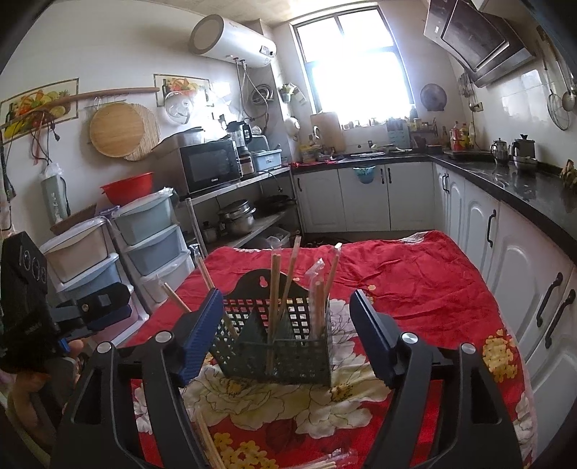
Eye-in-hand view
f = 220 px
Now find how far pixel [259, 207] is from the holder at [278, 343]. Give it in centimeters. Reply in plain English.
distance from the holder at [278, 343] to pixel [259, 207] is roughly 175.6 centimeters
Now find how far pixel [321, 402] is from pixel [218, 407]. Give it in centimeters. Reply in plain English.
distance from pixel [218, 407] to pixel [321, 402] is roughly 14.9 centimeters
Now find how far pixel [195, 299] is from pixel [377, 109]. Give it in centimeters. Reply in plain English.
distance from pixel [377, 109] to pixel [195, 299] is roughly 240.9 centimeters
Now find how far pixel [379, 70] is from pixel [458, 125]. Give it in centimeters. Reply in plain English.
distance from pixel [458, 125] to pixel [379, 70] is roughly 102.8 centimeters
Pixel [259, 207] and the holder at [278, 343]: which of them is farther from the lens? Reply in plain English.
Between pixel [259, 207] and the holder at [278, 343], the more distant from the lens is pixel [259, 207].
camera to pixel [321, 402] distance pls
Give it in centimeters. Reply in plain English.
Measured from the camera, pixel [321, 402] is 23.1 centimeters away.
